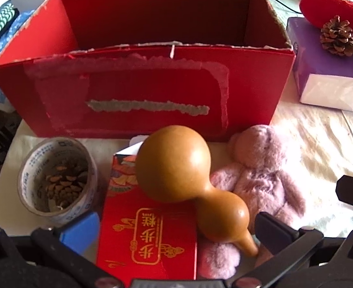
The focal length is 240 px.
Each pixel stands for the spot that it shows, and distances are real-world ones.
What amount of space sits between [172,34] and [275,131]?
9.16 inches

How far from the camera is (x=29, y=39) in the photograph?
239mm

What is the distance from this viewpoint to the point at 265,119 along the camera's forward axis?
0.224 meters

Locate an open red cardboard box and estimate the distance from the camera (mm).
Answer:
(140, 95), 209 mm

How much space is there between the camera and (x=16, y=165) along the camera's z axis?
0.265m

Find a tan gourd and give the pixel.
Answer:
(181,179)

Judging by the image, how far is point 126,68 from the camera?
0.182m

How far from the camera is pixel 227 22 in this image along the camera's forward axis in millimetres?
317

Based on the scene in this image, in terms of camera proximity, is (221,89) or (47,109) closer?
(221,89)

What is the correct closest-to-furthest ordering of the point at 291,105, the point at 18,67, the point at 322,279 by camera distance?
the point at 322,279, the point at 18,67, the point at 291,105

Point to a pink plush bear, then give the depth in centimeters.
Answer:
(262, 179), 19.3 centimeters

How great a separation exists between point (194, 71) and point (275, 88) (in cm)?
7.1

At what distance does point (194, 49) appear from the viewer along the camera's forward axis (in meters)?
0.164

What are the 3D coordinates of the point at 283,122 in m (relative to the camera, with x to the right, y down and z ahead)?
(0.132, -0.028, 0.276)

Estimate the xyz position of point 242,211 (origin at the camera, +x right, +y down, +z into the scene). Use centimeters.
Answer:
(4.7, 4.8, 16.2)

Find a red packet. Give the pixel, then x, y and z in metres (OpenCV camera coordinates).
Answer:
(149, 234), at (-0.021, 0.070, 0.177)

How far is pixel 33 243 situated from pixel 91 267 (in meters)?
0.034

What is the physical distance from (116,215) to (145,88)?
10.9 cm

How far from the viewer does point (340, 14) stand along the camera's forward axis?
0.236 metres

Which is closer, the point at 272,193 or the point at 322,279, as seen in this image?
the point at 322,279

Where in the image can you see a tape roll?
(59, 179)

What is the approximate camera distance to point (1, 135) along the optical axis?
0.939 metres
